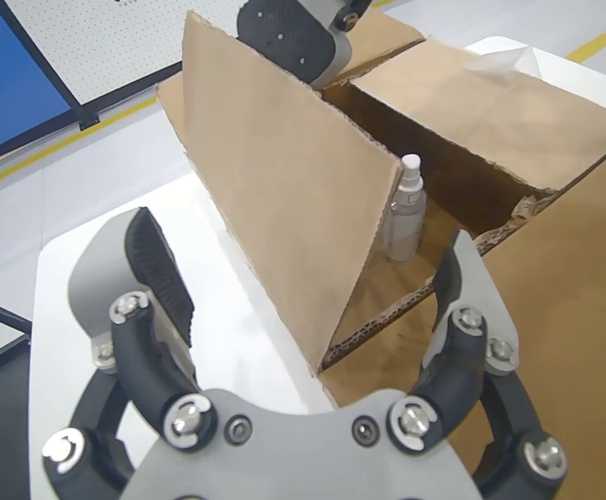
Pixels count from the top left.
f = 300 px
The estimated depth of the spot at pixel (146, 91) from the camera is 202.4 centimetres.
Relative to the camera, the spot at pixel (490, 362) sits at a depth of 8.3 centimetres.
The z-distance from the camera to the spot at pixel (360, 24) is 34.2 centimetres.
